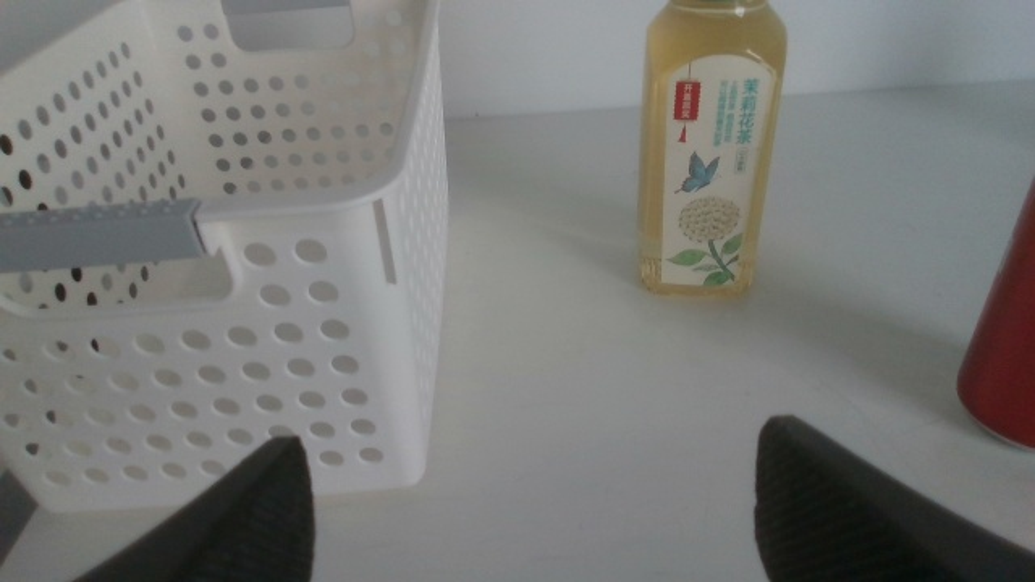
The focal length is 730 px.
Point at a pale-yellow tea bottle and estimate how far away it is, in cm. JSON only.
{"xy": [713, 152], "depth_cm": 32.9}
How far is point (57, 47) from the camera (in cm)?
32.3
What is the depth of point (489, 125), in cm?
61.5
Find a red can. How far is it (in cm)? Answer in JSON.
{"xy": [1001, 348], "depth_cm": 27.9}
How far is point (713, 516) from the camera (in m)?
0.28
